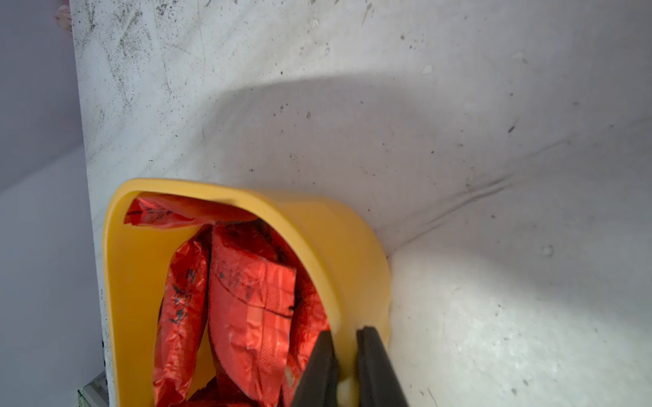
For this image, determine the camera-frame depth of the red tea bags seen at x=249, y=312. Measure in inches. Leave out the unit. 4.8
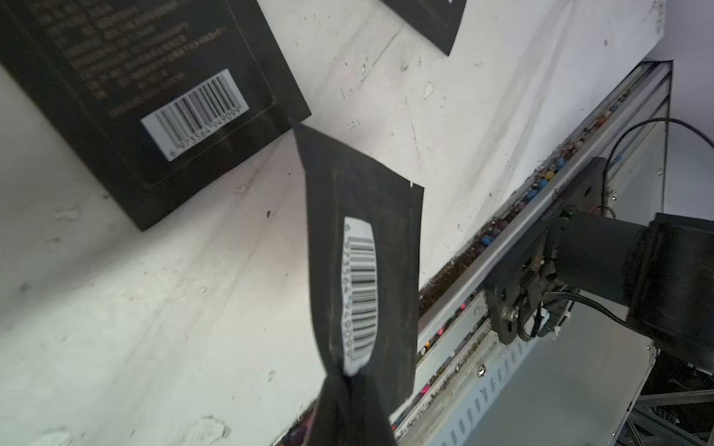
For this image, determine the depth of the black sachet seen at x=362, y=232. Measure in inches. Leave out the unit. 3.8
